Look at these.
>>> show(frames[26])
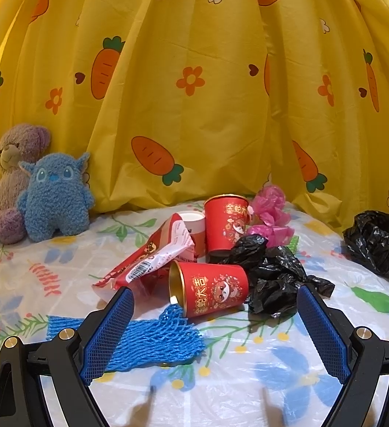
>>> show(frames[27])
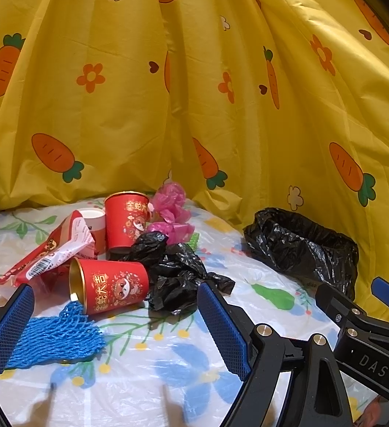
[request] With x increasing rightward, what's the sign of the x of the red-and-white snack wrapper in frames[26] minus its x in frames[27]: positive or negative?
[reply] positive
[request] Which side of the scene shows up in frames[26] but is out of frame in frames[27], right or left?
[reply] left
